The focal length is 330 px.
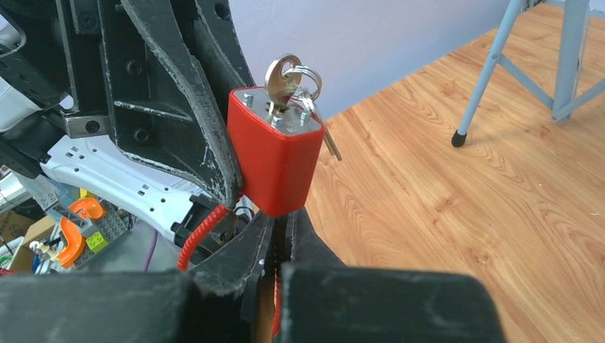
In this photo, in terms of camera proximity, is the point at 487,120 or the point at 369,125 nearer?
the point at 487,120

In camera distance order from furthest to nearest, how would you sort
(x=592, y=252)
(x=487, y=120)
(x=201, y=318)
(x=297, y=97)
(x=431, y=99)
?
(x=431, y=99) → (x=487, y=120) → (x=592, y=252) → (x=297, y=97) → (x=201, y=318)

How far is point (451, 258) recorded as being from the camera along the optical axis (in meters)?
0.43

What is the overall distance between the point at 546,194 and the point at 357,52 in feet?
1.44

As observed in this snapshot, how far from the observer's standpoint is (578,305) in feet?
1.13

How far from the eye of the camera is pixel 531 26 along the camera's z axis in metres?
0.66

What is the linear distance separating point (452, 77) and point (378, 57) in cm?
15.9

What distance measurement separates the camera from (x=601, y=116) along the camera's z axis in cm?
47.4

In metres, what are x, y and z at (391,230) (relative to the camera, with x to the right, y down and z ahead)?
(0.129, 0.086, 0.487)

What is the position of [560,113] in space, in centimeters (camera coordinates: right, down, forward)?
(34.9, -7.8, 45.9)

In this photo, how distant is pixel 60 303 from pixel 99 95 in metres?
0.14

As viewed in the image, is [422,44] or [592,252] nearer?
[592,252]

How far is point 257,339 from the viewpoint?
7.5 centimetres

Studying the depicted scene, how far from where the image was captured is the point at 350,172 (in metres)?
0.59

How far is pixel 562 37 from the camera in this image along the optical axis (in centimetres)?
39.7

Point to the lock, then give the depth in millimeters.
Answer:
(275, 155), 94 millimeters

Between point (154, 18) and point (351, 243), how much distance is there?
1.419 ft

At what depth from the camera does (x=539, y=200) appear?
432mm
